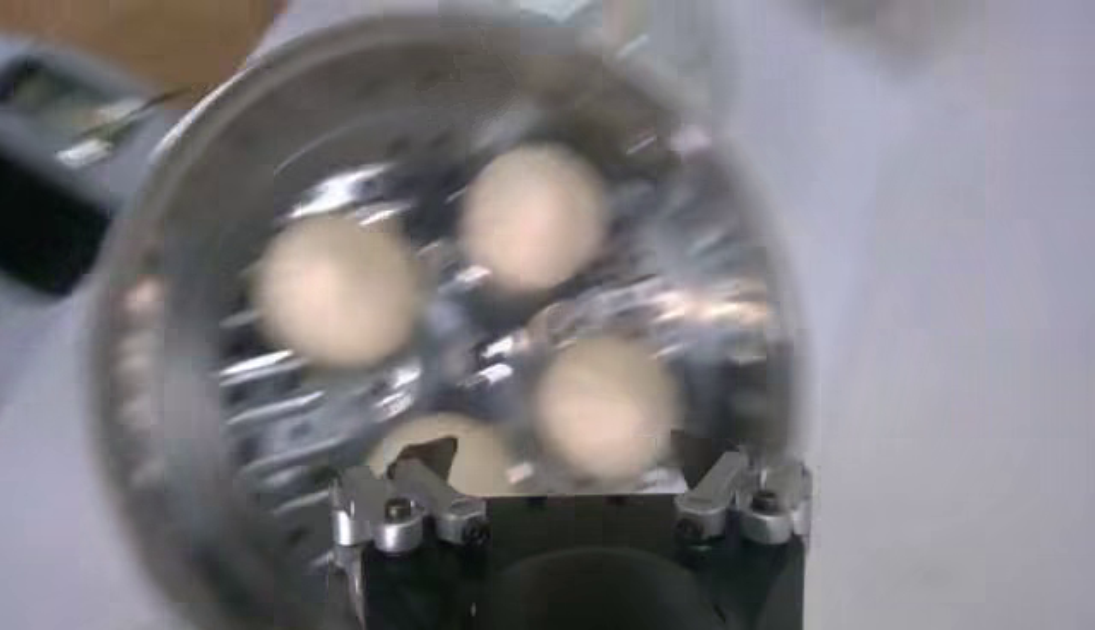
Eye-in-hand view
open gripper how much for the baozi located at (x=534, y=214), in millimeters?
80 millimeters.
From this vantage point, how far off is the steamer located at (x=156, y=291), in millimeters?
232 millimeters.
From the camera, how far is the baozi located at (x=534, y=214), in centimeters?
29.5 centimeters.
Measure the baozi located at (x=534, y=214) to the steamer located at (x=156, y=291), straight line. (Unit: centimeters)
17.3 centimeters.
